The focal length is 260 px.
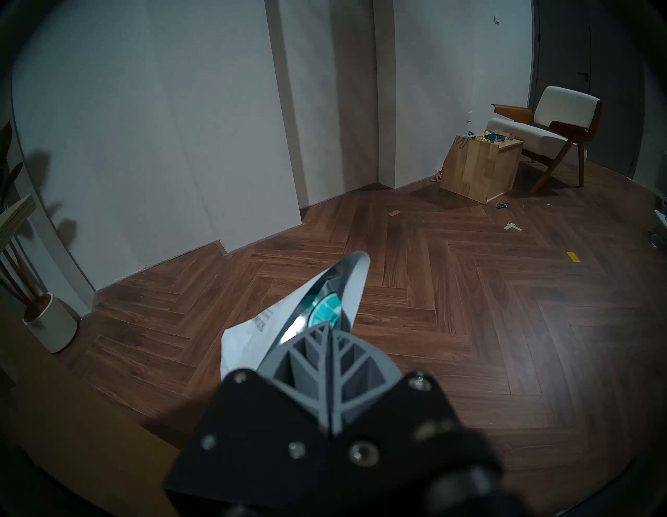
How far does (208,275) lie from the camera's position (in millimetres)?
1277

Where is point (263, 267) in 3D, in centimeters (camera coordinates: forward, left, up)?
(127.9, 33.9, -4.7)

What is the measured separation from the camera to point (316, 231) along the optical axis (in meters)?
1.50

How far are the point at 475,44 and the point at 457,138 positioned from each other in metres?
1.39

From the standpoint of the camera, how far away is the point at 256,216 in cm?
142.5

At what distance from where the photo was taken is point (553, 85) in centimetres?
244.7

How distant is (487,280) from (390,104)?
4.182 ft

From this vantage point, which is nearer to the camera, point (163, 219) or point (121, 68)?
point (121, 68)

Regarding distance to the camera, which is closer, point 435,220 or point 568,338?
point 568,338

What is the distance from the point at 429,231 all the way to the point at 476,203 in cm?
51.6

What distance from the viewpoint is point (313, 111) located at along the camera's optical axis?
1.50 m

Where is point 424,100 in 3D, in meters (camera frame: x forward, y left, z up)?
(1.660, -0.662, 1.115)

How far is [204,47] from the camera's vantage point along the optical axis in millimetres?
907

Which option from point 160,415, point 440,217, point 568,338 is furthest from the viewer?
point 440,217

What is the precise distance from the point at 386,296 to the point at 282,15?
153.2 centimetres

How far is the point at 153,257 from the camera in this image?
1390 millimetres

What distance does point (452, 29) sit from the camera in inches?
58.42

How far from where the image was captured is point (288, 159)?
4.484 ft

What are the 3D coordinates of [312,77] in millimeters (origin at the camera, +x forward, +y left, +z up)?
(1393, 103, 1067)

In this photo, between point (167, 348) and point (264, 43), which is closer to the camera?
point (167, 348)

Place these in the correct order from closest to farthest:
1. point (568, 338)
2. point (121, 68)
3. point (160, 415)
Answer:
point (160, 415), point (568, 338), point (121, 68)

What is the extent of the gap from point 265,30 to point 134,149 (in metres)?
0.84

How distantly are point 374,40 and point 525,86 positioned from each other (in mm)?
2638
